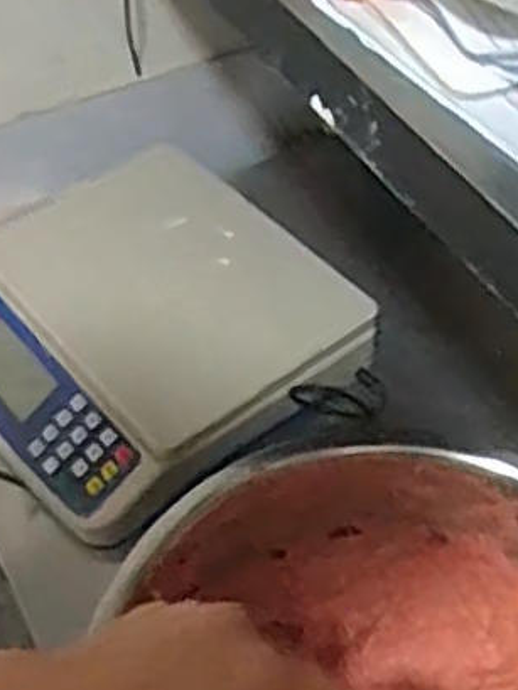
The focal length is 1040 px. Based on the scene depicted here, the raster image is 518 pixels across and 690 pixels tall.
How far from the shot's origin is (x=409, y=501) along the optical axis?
54.8cm

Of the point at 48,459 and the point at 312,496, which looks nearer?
the point at 312,496

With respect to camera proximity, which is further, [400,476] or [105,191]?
[105,191]

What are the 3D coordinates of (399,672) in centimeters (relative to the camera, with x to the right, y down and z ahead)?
(7.1, 16.9, 55.1)

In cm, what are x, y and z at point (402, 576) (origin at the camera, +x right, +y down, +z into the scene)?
(7.4, 12.1, 55.9)

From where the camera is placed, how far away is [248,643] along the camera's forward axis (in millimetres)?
372

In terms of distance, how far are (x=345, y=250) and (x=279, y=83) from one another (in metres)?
0.13

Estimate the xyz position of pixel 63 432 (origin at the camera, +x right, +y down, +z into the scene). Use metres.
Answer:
(-0.120, 0.054, 0.632)

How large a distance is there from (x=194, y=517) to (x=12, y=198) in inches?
13.27

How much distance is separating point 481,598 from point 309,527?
0.10 meters

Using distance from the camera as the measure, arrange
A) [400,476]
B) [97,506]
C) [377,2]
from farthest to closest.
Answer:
[97,506] > [400,476] > [377,2]

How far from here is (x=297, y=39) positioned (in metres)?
0.75

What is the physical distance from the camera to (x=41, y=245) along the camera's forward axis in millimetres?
714

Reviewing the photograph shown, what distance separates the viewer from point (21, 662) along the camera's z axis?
360mm

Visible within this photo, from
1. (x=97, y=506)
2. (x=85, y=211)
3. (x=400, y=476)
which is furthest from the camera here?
(x=85, y=211)

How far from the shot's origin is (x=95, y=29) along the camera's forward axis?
689 millimetres

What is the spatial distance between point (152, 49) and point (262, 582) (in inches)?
14.99

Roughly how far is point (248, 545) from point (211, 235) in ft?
0.77

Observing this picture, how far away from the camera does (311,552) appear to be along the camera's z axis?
1.827 ft

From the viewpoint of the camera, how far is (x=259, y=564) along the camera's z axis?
55.0 cm

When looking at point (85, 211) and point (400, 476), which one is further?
point (85, 211)

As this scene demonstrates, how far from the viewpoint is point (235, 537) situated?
538 mm

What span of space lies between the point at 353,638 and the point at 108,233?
314 millimetres
